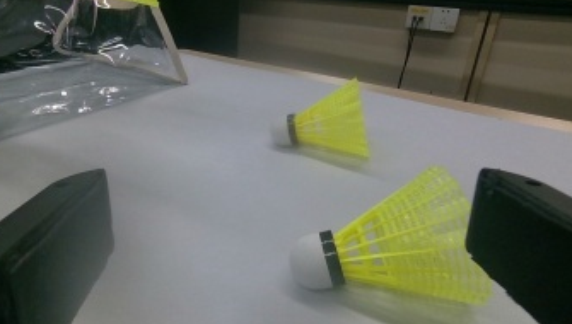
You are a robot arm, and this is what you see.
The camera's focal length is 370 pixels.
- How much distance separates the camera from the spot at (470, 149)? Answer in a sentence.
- The depth of the spot at (470, 149) is 33.3 cm.
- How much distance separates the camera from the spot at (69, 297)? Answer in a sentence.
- The depth of the spot at (69, 297) is 6.7 cm.
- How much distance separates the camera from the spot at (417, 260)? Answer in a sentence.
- The depth of the spot at (417, 260) is 16.6 cm.
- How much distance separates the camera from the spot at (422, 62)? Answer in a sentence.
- The depth of the spot at (422, 62) is 137.8 cm.
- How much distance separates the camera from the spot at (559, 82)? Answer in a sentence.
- The depth of the spot at (559, 82) is 119.5 cm.
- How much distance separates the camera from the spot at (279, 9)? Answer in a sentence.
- The depth of the spot at (279, 9) is 159.3 cm.
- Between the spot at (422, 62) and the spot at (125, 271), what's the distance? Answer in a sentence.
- A straight line from the spot at (422, 62) to the spot at (125, 271) would be 138.5 cm long.
